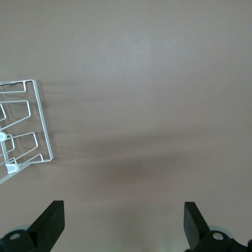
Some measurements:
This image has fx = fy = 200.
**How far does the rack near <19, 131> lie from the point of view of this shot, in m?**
It's roughly 0.588 m from the lens.

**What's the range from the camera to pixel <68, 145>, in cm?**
It's about 58.8 cm away.

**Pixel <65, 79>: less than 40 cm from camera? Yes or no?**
No

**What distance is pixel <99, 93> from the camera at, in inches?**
Pixel <99, 93> sits about 21.9 in away.

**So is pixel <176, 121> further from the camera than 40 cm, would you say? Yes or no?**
Yes

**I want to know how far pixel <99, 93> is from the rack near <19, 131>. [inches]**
roughly 10.0 in

